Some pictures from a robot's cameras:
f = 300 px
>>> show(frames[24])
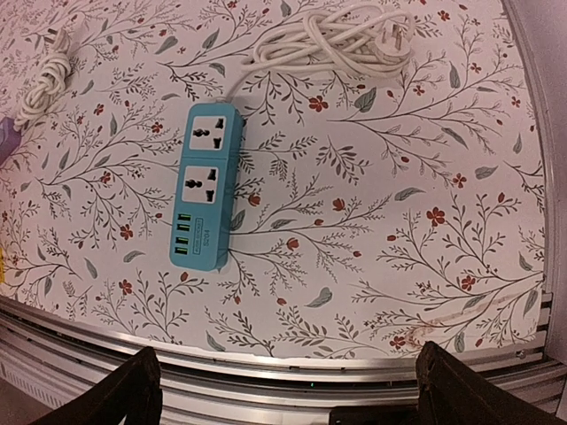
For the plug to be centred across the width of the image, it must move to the left.
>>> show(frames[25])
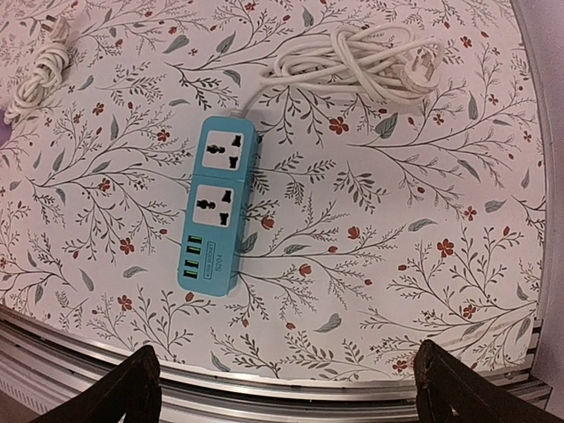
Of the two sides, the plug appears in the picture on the left.
